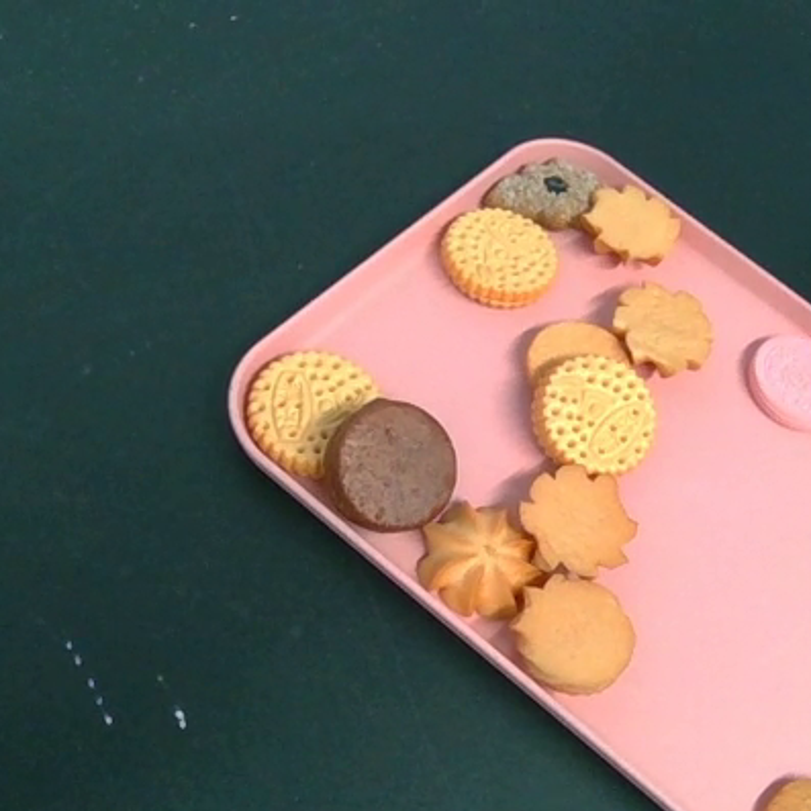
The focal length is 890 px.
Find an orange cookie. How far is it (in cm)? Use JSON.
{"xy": [495, 250], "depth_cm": 36.0}
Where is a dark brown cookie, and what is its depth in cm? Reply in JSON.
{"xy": [387, 454], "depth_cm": 29.2}
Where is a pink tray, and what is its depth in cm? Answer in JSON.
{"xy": [777, 577], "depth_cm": 33.4}
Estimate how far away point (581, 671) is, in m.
0.28
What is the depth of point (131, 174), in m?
0.35
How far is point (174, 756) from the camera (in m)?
0.26
